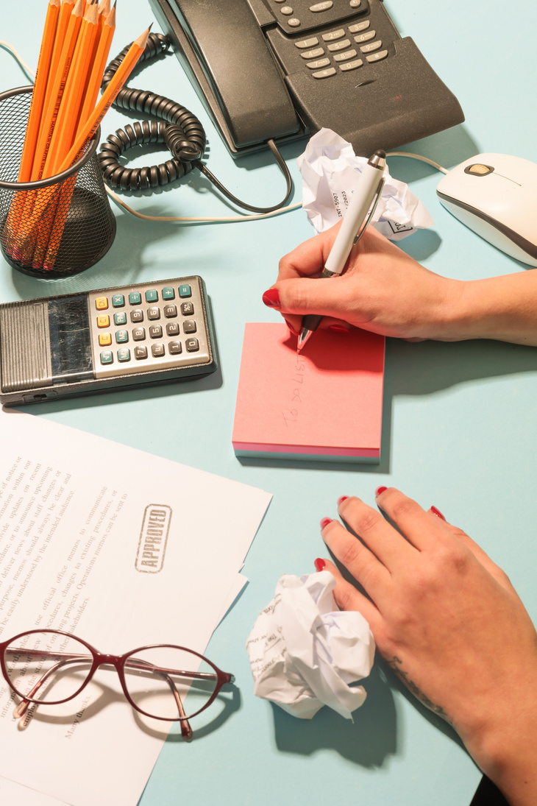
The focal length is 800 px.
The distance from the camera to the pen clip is 17.3 in.
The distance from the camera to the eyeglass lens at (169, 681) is 16.4 in.
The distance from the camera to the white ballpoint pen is 17.4 in.
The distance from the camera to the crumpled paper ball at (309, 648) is 15.2 in.
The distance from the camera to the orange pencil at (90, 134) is 17.4 in.
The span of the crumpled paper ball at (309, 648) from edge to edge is 2.6 in.
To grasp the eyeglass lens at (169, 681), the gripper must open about 1.8 in.
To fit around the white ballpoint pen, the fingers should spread 0.5 in.
